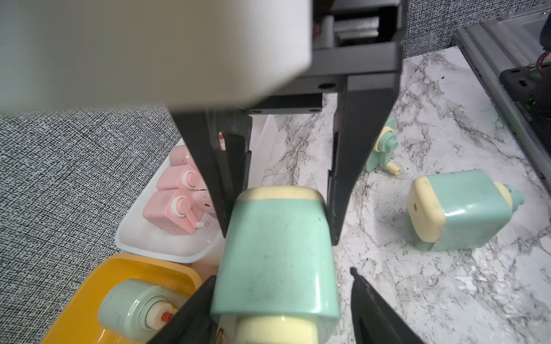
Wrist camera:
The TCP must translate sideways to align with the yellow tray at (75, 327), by 31 cm left.
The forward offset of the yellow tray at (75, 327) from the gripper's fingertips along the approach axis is 10 cm.
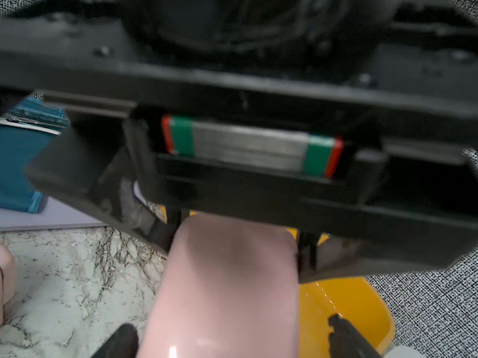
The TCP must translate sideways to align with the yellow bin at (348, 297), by 18 cm right.
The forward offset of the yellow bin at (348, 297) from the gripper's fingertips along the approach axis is 24 cm.
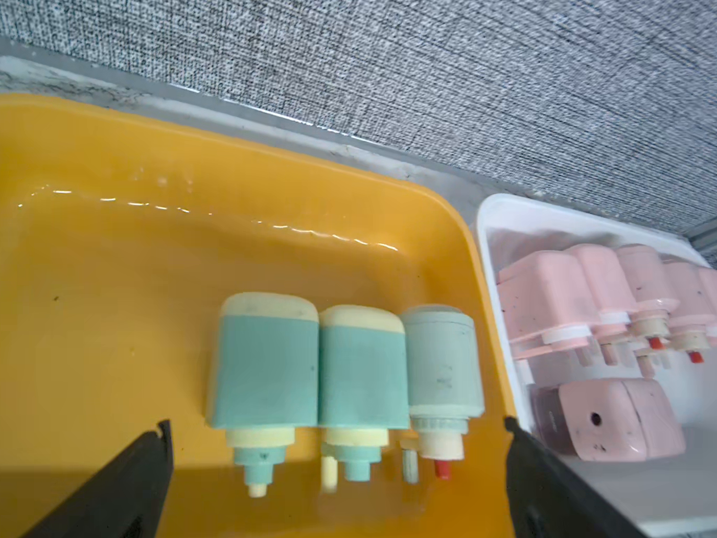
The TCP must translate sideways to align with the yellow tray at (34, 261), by 19 cm left.
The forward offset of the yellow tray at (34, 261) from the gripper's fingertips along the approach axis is 14 cm.
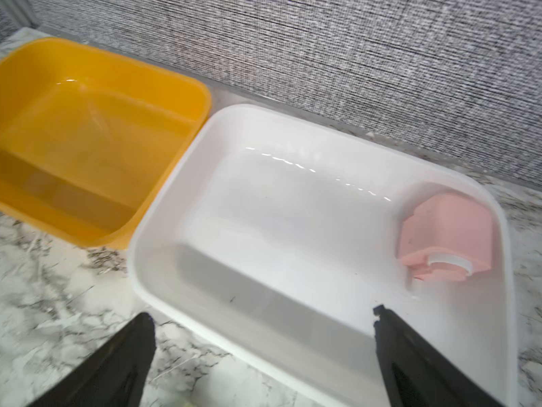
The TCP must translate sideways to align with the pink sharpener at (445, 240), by 17 cm right.
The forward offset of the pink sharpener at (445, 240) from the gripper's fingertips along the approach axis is 12 cm.
